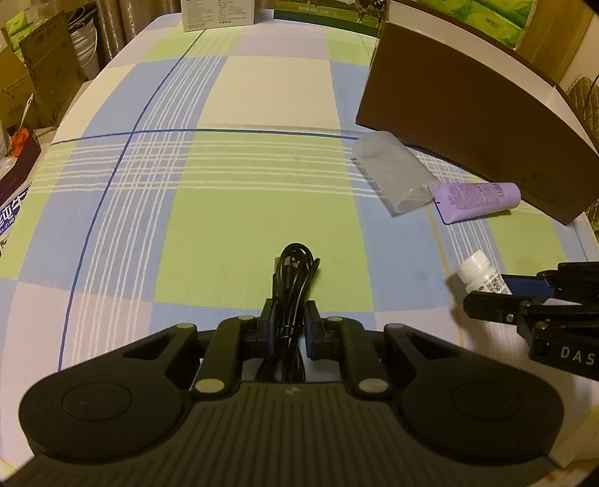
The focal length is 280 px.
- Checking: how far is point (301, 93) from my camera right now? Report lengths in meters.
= 0.294
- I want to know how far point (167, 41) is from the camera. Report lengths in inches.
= 14.1
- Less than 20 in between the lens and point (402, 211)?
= Yes.
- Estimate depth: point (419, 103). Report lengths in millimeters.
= 223
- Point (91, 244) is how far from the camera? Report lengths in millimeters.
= 181
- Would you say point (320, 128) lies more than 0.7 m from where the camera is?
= No.
